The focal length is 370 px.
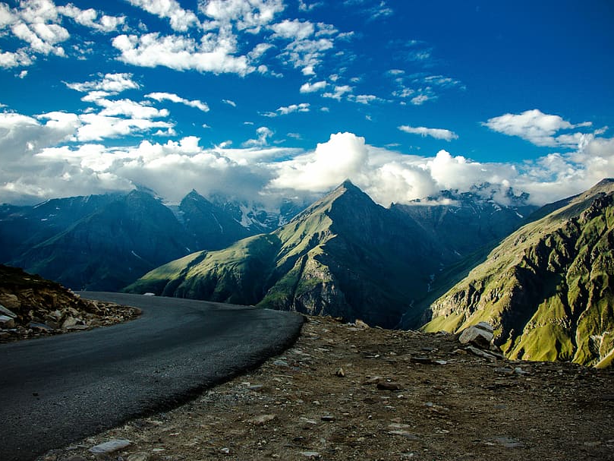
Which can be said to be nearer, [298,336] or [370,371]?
[370,371]

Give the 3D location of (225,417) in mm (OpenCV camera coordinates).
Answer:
(-1912, 4385, 8798)

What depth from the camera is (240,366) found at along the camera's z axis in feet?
44.4

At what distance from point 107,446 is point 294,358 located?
921 cm

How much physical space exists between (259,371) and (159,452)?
6.40 m

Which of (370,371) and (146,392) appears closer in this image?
(146,392)

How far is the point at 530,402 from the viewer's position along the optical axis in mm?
9848

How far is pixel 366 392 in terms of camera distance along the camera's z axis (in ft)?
36.7

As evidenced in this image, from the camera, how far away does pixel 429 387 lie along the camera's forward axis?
38.3 ft

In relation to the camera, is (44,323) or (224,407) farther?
(44,323)

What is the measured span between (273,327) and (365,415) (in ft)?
48.8

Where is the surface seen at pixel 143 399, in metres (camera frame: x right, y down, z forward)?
(-4.22, 4.38, 9.80)

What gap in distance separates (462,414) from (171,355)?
11.4m

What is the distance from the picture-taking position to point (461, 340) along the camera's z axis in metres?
18.7

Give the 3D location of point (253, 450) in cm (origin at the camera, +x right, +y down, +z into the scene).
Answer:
(-99, 415, 704)

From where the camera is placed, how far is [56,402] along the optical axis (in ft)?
30.8

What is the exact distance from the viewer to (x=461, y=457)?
6736 mm

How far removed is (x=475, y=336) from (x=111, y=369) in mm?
15687

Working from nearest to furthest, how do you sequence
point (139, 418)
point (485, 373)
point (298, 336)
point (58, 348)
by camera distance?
point (139, 418) → point (485, 373) → point (58, 348) → point (298, 336)

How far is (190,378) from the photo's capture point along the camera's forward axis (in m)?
11.7

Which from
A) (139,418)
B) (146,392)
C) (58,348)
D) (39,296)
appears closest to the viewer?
(139,418)

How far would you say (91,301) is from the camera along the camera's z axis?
1438 inches

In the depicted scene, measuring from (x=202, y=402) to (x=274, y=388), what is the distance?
2.28 m
